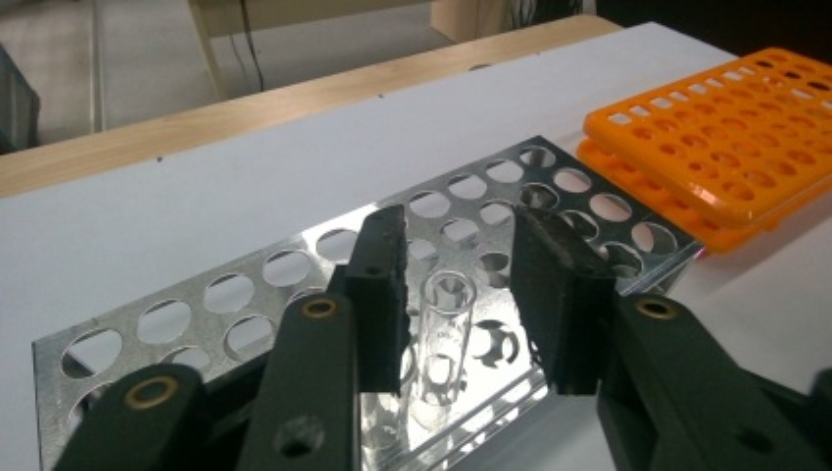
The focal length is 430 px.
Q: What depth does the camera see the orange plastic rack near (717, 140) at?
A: That's 28 cm.
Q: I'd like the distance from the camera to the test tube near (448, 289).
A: Approximately 16 cm.
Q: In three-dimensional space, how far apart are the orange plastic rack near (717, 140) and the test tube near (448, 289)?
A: Straight line: 24 cm.
